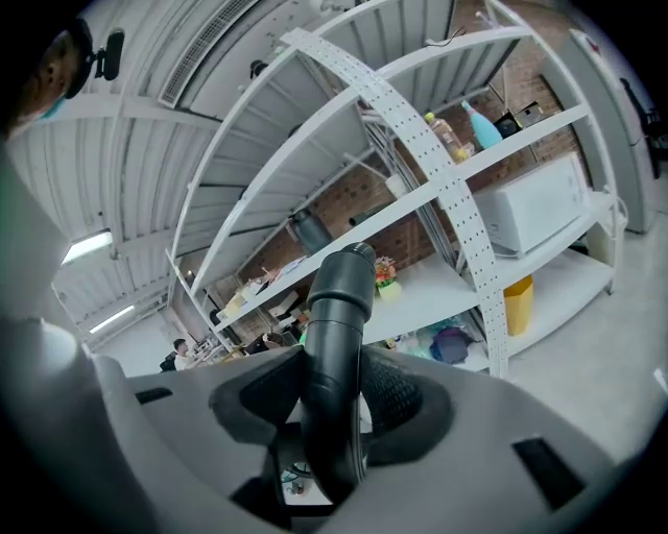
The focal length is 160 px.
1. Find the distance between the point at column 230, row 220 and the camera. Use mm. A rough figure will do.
~687 mm
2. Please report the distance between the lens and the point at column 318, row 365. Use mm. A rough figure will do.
~98 mm
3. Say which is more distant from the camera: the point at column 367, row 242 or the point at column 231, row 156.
The point at column 367, row 242
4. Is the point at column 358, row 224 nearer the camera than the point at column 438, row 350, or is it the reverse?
The point at column 358, row 224
